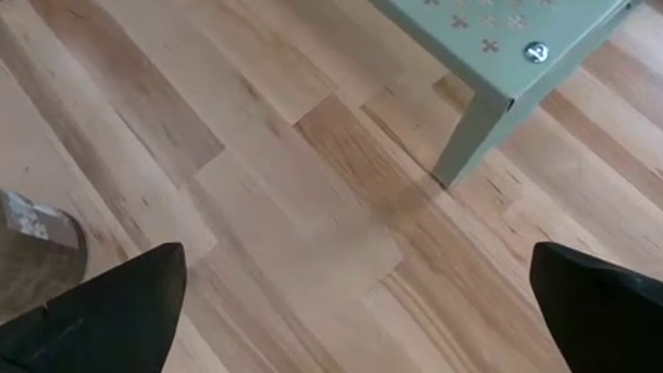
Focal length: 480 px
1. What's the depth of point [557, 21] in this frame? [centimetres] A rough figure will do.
about 19 cm
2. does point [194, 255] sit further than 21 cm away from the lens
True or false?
true
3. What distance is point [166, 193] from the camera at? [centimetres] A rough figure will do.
about 33 cm
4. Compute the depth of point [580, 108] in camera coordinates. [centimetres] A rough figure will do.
about 33 cm
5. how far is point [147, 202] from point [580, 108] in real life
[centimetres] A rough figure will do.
about 30 cm
